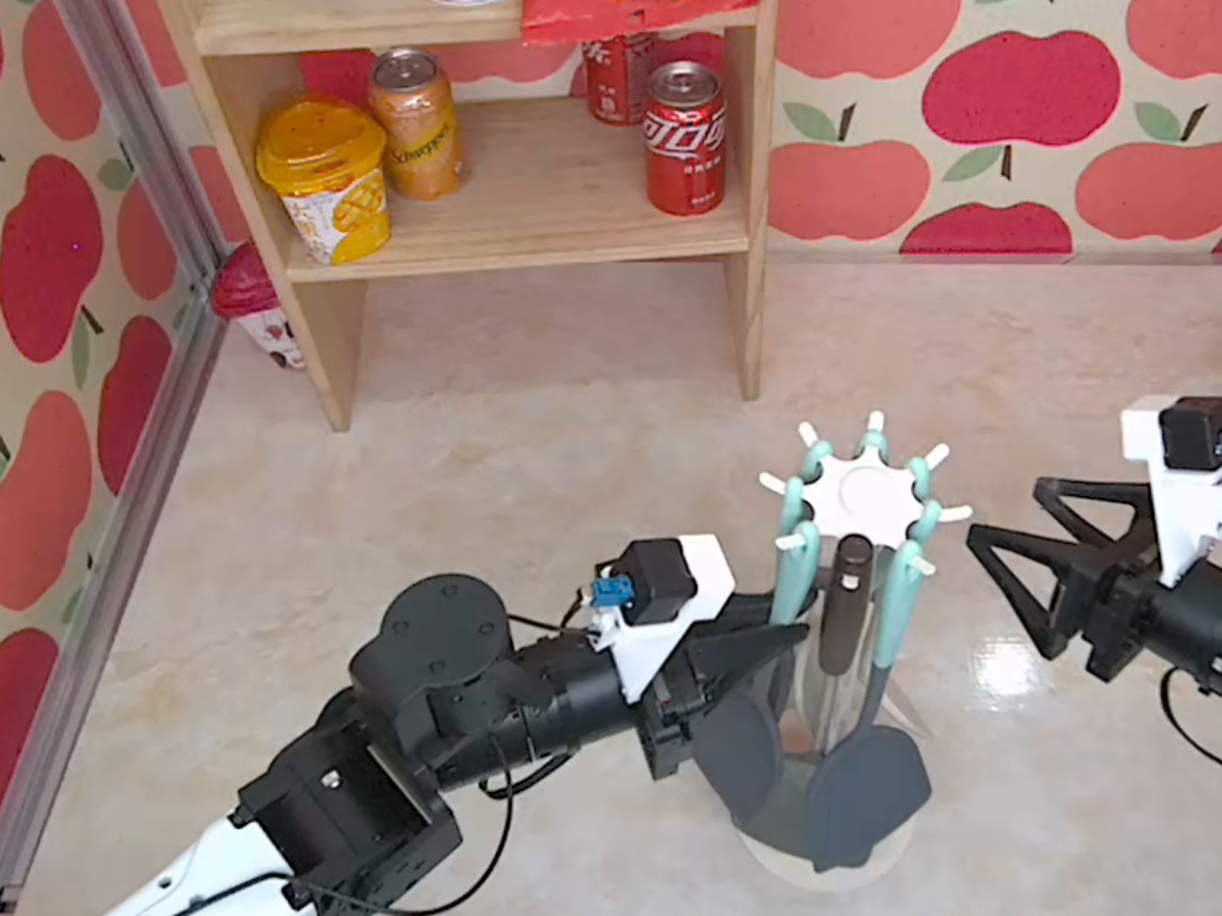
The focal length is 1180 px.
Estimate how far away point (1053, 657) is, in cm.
62.5
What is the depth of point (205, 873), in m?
0.51
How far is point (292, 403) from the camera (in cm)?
112.4
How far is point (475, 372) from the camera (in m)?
1.15
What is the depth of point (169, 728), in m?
0.94
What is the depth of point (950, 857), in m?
0.86
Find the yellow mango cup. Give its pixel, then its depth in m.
(335, 202), 0.879 m
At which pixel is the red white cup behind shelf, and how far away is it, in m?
(243, 292), 1.070 m
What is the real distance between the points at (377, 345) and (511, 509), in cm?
25.1
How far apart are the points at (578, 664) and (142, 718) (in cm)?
52.1
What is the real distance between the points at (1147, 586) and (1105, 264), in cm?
74.2
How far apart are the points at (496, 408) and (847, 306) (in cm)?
36.8
